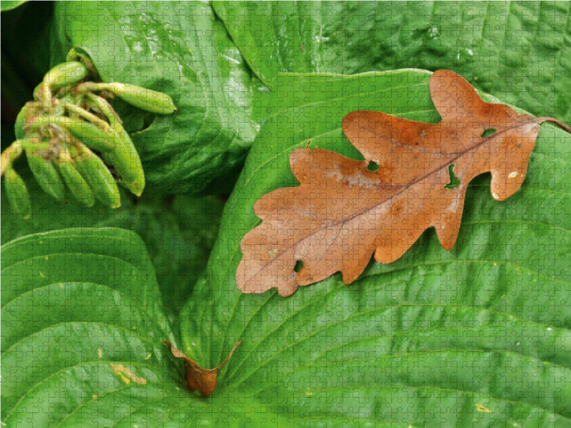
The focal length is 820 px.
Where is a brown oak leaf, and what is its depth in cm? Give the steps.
Location: (387, 192)
Edge pixels: (236, 272), (550, 118)
Apparent size = √((550 - 236)² + (272 - 118)²) = 350 px
True size ≈ 10.9 cm
Distance = focal length · true size / apparent size = 820 · 10.9 / 350 = 25.5 cm
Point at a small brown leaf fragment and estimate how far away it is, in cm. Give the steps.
Location: (200, 373)
Edge pixels: (164, 343), (216, 379)
Apparent size = √((216 - 164)² + (379 - 343)²) = 63 px
True size ≈ 2.1 cm
Distance = focal length · true size / apparent size = 820 · 2.1 / 63 = 27.3 cm
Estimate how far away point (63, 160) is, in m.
0.258
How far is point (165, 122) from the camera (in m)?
0.281
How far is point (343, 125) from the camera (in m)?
0.259
